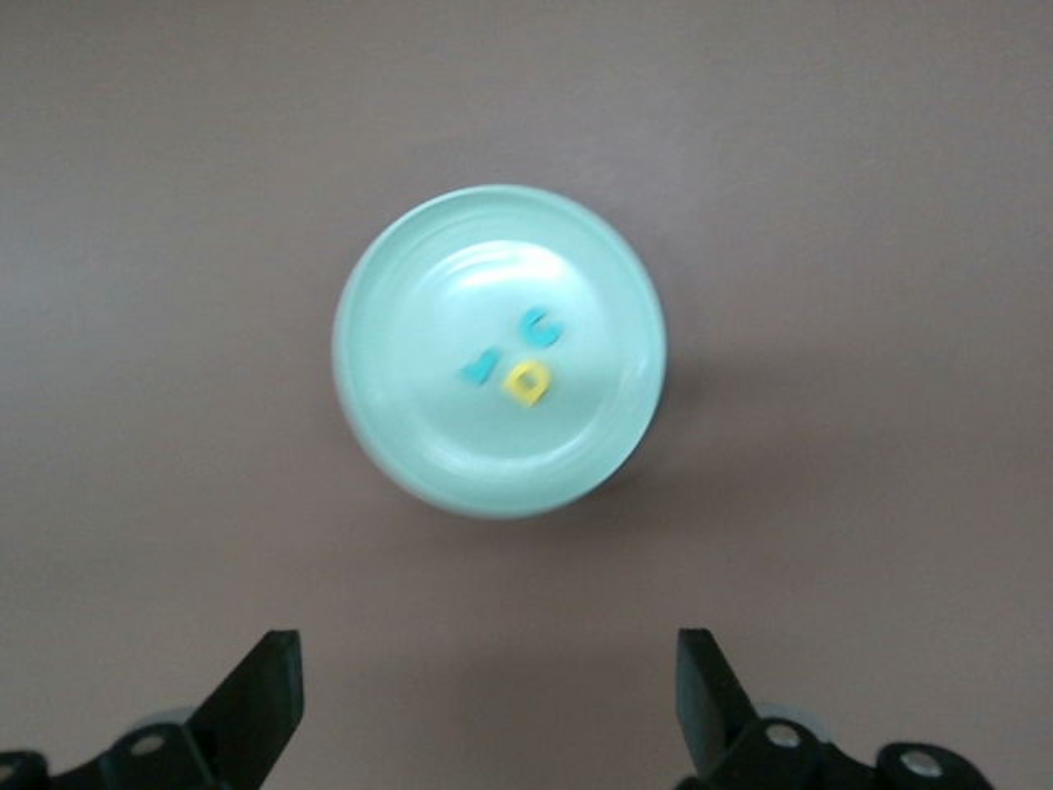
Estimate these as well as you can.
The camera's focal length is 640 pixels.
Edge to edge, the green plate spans 19.5 cm.
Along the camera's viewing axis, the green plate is 38.8 cm out.
